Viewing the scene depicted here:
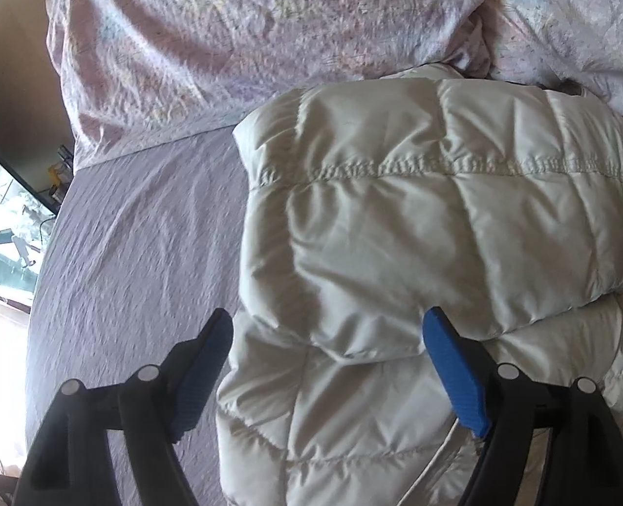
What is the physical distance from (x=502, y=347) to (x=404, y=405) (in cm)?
6.2

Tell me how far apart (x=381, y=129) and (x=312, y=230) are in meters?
0.070

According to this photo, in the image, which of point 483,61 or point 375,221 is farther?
point 483,61

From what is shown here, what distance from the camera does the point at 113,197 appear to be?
11.15 inches

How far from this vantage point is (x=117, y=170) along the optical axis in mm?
301

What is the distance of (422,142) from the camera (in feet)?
0.493

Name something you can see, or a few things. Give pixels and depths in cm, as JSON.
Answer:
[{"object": "lilac sheet", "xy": [135, 260], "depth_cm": 24.2}, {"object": "crumpled pale pink patterned duvet", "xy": [257, 15], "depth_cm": 21.2}, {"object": "pale grey quilted puffer jacket", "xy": [428, 221], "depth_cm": 13.8}]

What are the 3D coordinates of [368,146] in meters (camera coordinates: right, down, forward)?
(0.031, -0.058, 0.155)

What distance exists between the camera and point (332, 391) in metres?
0.148

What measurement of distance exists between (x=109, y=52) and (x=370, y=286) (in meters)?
0.379

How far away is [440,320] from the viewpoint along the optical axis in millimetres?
94

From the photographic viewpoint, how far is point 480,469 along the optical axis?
0.132ft

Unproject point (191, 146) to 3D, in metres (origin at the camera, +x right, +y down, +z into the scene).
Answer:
(-0.131, -0.113, 0.290)

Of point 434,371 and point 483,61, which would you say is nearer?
point 434,371

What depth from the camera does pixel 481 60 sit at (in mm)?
238

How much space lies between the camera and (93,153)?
0.311 meters

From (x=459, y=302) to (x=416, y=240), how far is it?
1.50 inches

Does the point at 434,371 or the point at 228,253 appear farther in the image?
the point at 228,253
